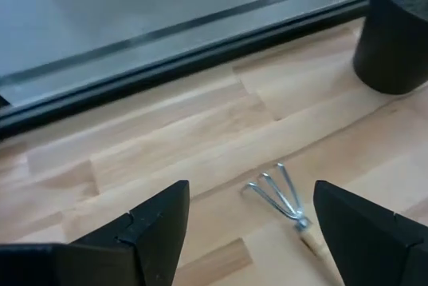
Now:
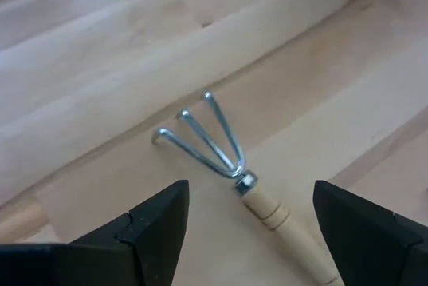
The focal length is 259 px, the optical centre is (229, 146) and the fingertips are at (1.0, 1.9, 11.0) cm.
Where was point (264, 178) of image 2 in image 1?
[315, 224]
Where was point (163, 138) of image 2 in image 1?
[249, 189]
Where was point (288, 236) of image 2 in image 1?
[329, 265]
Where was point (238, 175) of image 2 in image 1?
[298, 218]
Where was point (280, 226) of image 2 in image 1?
[326, 257]
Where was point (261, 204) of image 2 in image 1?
[312, 241]
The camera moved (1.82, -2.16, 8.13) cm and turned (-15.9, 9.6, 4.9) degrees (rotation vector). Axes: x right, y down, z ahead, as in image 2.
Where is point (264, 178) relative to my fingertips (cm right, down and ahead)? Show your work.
Same point in image 1: (315, 224)
Lens distortion: small
With the camera's turn undone = (315, 224) rotated by (15.9, -9.6, -4.9) degrees = (269, 143)
Parallax in y = 143 - 178 = -35 px
Pixels from centre = 143 - 146 = -3 px
Depth = (focal length * move down - pixels from centre * move ahead) / parallax = (259 * (-2.16) - (-3) * 8.13) / (-35) = (-559.44 - (-24.39)) / (-35) = -535.05 / (-35) = 15.3 cm
Right of the camera = (x - centre x) * depth / focal length = (264 - 229) * 15.3 / 259 = 2.1 cm
Down from the camera = (y - centre y) * depth / focal length = (178 - 146) * 15.3 / 259 = 1.9 cm
From the fingertips = (right, down, depth) - fingertips = (2.1, 1.9, 15.3) - (1.0, 1.9, 11.0) = (1.1, 0.0, 4.3) cm
Between the fingers? no
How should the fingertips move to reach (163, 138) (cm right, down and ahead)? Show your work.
Same point in image 1: (249, 189)
Lens distortion: small
With the camera's turn undone = (249, 189) rotated by (15.9, -9.6, -4.9) degrees = (206, 117)
Parallax in x = 206 - 163 = 43 px
Pixels from centre = 206 - 229 = -23 px
Depth = (focal length * move right - pixels from centre * move ahead) / parallax = (259 * 1.82 - (-23) * 8.13) / 43 = (471.38 - (-186.99)) / 43 = 658.37 / 43 = 15.3 cm
Right of the camera = (x - centre x) * depth / focal length = (163 - 229) * 15.3 / 259 = -3.9 cm
Down from the camera = (y - centre y) * depth / focal length = (138 - 146) * 15.3 / 259 = -0.5 cm
From the fingertips = (right, down, depth) - fingertips = (-3.9, -0.5, 15.3) - (1.0, 1.9, 11.0) = (-4.9, -2.4, 4.3) cm
Between the fingers? no
